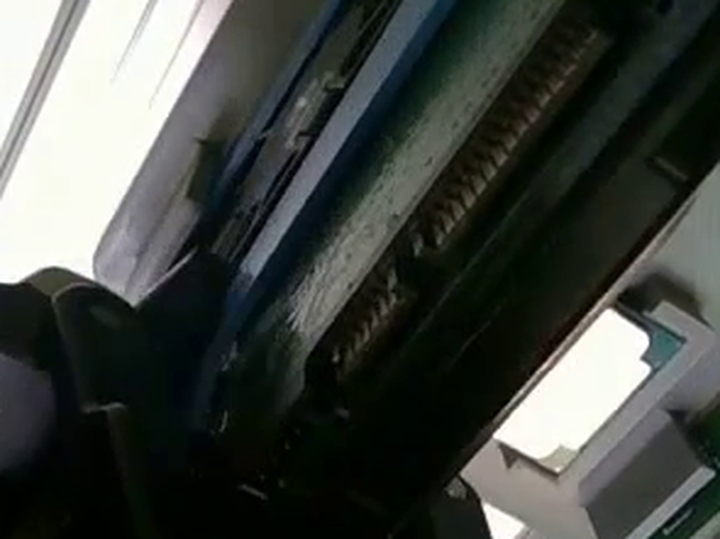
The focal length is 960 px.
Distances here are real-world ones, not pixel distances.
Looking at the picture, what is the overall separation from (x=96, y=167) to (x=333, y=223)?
143 mm

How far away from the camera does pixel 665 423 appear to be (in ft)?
0.83

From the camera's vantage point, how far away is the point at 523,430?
244 mm

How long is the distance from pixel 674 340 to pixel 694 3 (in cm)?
17.0

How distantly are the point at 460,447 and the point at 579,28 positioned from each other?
1.46 inches

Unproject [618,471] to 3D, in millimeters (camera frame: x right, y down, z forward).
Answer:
(67, 54, 258)

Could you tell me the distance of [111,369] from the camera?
3.87 inches

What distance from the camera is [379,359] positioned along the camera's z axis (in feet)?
0.29

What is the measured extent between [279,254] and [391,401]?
0.03m

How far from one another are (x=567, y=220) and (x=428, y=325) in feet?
0.05

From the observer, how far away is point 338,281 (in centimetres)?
9.7

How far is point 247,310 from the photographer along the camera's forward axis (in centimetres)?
11.3

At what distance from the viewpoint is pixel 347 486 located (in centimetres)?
8.9

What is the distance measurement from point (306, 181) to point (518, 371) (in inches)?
1.60

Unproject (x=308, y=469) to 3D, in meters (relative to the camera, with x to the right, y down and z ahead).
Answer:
(-0.005, 0.019, 0.089)

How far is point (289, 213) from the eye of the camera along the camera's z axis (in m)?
0.12

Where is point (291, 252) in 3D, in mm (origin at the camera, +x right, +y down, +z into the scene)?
(-8, -2, 112)

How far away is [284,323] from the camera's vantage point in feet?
0.34
